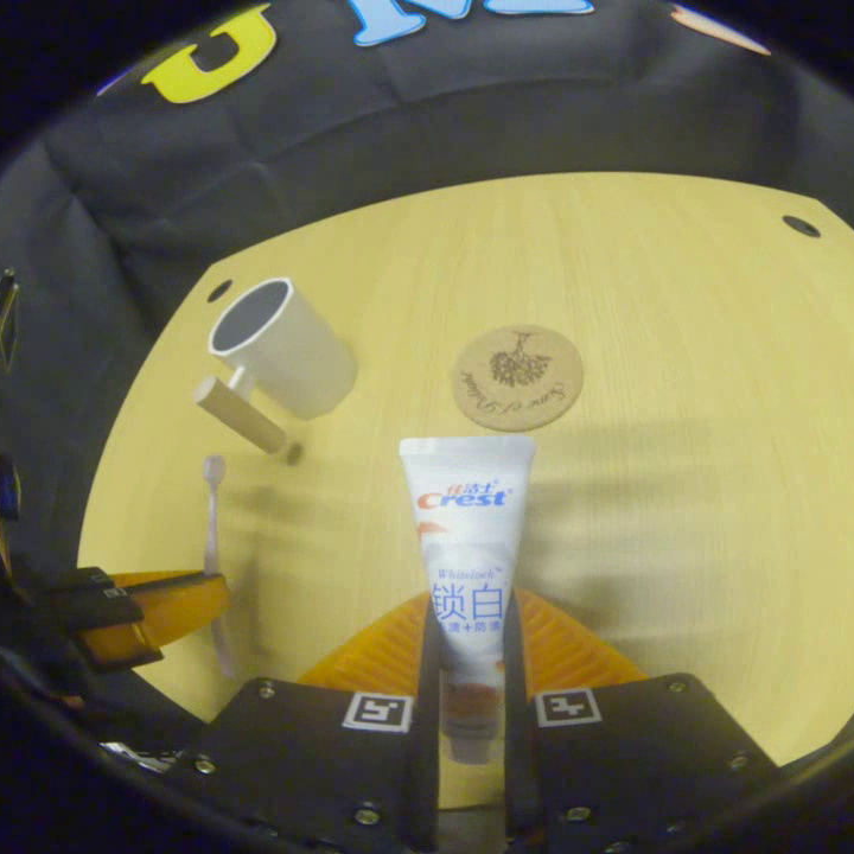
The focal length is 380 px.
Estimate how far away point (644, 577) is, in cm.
18.2
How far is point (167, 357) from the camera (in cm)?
43.4
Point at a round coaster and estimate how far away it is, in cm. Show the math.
Pixel: (517, 375)
Opposite edges: (452, 378), (582, 378)
Size in the image = 582 - 452 = 130 px
Physical size ≈ 9.3 cm
Distance = focal length · physical size / size in the image = 380 · 9.3 / 130 = 27.2 cm
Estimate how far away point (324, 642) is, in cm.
20.5
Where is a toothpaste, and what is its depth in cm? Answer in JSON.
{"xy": [464, 472], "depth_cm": 11.4}
